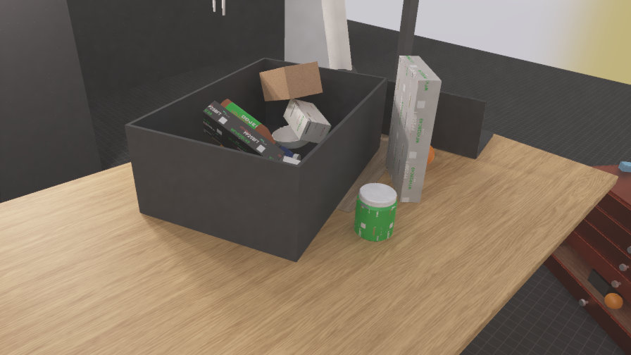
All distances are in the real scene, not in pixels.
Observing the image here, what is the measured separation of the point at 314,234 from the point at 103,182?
1.902ft

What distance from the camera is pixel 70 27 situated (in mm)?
2221

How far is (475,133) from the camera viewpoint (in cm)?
132.7

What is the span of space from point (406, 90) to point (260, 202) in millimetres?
457

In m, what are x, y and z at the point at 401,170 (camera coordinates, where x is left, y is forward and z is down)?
(-0.212, 1.152, -0.017)

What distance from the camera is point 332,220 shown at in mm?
1084

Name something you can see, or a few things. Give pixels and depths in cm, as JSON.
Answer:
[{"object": "jar", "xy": [375, 212], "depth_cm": 97.8}, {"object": "box", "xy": [291, 82], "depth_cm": 122.2}]

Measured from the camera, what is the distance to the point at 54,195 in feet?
3.70

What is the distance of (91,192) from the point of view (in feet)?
3.76

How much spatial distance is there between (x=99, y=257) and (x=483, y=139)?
1.15m

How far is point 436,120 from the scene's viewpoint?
1370 mm

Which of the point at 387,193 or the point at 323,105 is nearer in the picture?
the point at 387,193

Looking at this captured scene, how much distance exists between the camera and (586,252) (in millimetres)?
1981

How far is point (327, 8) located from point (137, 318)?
3.722 ft

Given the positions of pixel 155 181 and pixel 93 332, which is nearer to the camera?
pixel 93 332

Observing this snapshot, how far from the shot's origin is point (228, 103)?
3.737 ft

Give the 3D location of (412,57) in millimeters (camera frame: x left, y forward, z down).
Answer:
(-243, 1167, -301)

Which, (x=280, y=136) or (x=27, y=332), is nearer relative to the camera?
(x=27, y=332)
